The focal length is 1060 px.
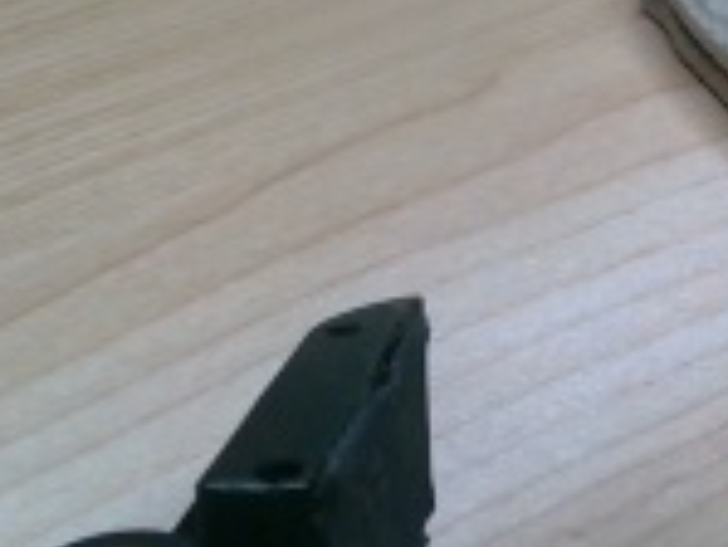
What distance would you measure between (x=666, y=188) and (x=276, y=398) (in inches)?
4.20

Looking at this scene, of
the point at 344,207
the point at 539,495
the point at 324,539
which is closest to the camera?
the point at 324,539

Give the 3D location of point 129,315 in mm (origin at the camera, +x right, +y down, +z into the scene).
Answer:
(-32, 6, 158)

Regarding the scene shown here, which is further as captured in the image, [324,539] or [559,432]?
[559,432]

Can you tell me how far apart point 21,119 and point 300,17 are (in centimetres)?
4.9

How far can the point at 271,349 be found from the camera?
0.15m

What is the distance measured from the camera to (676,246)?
16.3 centimetres

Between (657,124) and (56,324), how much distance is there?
3.93 inches

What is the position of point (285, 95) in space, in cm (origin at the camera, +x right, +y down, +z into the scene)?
(-1.2, -2.9, 18.3)

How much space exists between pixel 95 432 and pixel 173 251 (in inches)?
1.19

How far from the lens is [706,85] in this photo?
18.4 centimetres

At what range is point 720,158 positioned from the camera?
174mm

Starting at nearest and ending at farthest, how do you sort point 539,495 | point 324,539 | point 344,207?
point 324,539
point 539,495
point 344,207

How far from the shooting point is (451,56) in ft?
0.62

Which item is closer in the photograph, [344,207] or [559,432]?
[559,432]

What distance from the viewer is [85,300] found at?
6.29 inches

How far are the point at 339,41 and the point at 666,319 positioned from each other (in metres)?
0.08

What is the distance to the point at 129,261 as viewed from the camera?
16.3 centimetres

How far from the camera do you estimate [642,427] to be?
14.5cm

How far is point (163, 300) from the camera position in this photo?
0.523 ft

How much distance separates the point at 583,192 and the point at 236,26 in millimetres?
67

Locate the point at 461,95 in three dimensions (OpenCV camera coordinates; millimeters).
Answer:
(17, -30, 183)
